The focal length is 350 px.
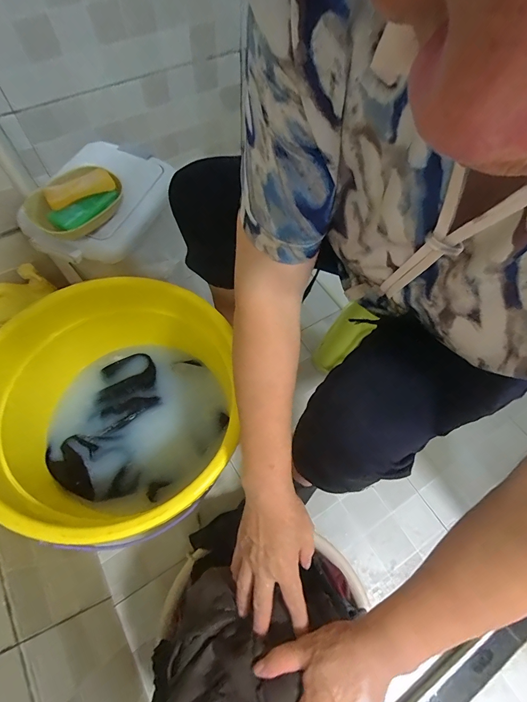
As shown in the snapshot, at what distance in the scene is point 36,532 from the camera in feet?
1.220

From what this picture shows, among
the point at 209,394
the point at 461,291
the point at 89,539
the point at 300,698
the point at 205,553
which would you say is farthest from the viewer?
the point at 209,394

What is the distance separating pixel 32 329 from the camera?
510mm

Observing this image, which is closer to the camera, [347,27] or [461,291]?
[347,27]

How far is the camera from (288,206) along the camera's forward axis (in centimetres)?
28.0

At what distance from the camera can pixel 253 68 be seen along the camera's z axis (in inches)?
9.24

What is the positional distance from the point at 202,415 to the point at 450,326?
44.3 centimetres

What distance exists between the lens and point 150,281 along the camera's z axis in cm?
54.8

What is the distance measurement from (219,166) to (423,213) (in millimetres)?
368

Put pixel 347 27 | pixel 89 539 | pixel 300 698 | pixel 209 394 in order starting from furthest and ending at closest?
pixel 209 394, pixel 89 539, pixel 300 698, pixel 347 27

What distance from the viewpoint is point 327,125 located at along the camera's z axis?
0.773 feet

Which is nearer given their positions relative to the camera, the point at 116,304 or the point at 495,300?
the point at 495,300

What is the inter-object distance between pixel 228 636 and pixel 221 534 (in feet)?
0.733

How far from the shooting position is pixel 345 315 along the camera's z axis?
0.724m

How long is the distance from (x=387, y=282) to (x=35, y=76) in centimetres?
95.5

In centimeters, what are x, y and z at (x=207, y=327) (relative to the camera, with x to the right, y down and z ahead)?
(-9.7, -4.0, 59.2)

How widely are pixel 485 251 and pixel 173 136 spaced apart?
3.458 ft

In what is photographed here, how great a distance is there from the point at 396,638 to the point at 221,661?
184 millimetres

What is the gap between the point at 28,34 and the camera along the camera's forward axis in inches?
28.62

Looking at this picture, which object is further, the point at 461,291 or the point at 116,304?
the point at 116,304

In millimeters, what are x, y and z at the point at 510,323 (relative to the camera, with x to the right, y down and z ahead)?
(180, -20, 255)

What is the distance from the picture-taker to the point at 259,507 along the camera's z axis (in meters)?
0.363

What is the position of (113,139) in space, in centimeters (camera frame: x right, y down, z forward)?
(-42.2, -59.5, 96.9)
